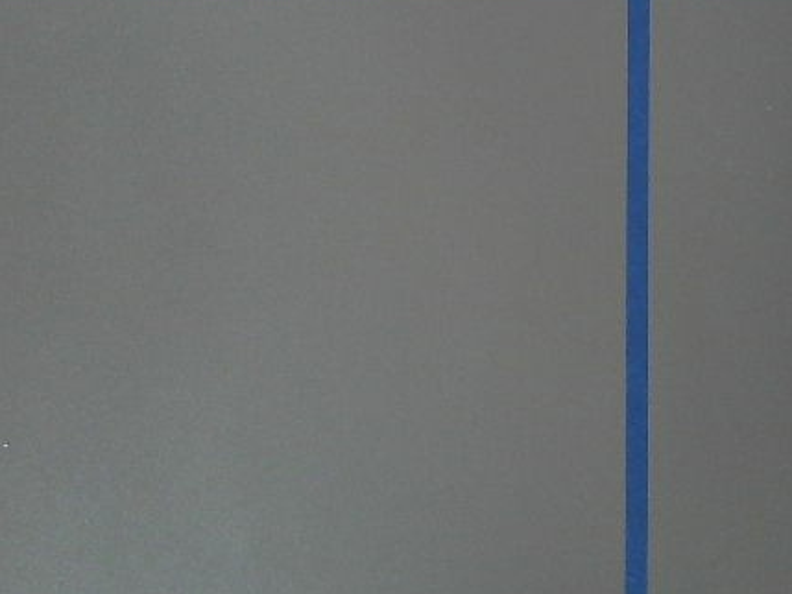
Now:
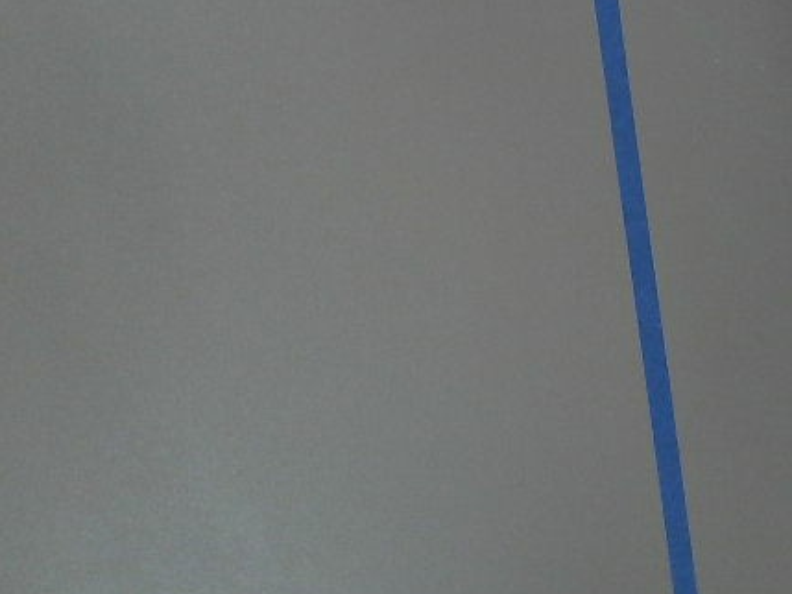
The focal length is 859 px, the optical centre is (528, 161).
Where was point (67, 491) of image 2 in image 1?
[73, 473]
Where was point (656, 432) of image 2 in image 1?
[628, 498]
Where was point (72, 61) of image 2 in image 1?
[147, 78]
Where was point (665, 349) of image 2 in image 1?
[647, 421]
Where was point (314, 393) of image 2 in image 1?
[317, 415]
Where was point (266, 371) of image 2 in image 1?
[276, 387]
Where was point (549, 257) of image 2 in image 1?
[552, 320]
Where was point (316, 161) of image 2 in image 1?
[353, 200]
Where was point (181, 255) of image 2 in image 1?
[216, 268]
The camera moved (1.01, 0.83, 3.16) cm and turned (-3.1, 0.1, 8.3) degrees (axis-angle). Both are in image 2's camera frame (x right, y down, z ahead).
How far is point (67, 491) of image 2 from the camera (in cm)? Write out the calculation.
Same point in image 1: (73, 473)
Lens distortion: small
Without the rotation = (73, 473) rotated by (3.1, -0.1, -8.3) degrees = (126, 483)
Parallax in x = 126 − 67 = 59 px
Pixels from centre = 126 − 528 = -402 px
Depth = (focal length × move right − pixels from centre × move ahead) ÷ parallax = (859 × 1.01 − (-402) × 3.16) ÷ 59 = (867.59 − (-1270.32)) ÷ 59 = 2137.91 ÷ 59 = 36.2 cm
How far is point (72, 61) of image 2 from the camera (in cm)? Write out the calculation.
Same point in image 1: (147, 78)
Lens distortion: small
Without the rotation = (147, 78) rotated by (3.1, -0.1, -8.3) degrees = (132, 87)
Parallax in x = 132 − 72 = 60 px
Pixels from centre = 132 − 528 = -396 px
Depth = (focal length × move right − pixels from centre × move ahead) ÷ parallax = (859 × 1.01 − (-396) × 3.16) ÷ 60 = (867.59 − (-1251.36)) ÷ 60 = 2118.95 ÷ 60 = 35.3 cm
